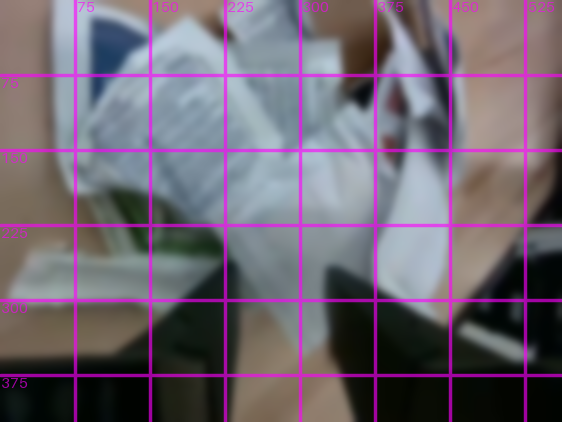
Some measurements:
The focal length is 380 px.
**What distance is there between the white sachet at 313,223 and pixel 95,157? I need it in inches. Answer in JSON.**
{"answer_in": 2.5}

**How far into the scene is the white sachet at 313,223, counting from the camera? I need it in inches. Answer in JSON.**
{"answer_in": 4.6}

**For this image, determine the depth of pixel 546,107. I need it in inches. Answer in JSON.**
{"answer_in": 14.1}

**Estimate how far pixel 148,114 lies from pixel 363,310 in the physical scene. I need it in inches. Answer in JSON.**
{"answer_in": 2.6}

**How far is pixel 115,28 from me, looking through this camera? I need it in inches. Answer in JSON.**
{"answer_in": 3.6}

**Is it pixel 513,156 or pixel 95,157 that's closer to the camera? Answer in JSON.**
{"answer": "pixel 95,157"}

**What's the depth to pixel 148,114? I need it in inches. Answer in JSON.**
{"answer_in": 3.5}

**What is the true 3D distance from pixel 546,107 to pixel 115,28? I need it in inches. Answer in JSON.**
{"answer_in": 15.4}

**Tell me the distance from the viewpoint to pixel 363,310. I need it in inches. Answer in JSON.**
{"answer_in": 3.1}

